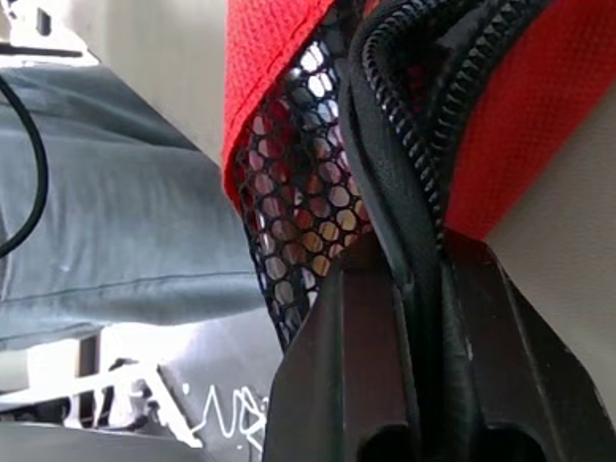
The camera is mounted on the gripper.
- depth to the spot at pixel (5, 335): 58.4 centimeters
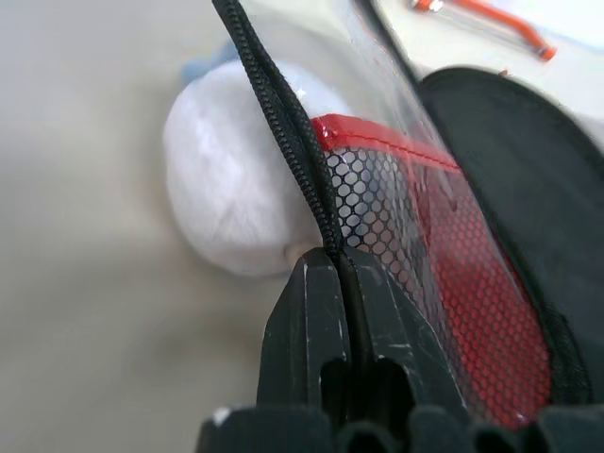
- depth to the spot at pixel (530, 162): 25.7 centimeters
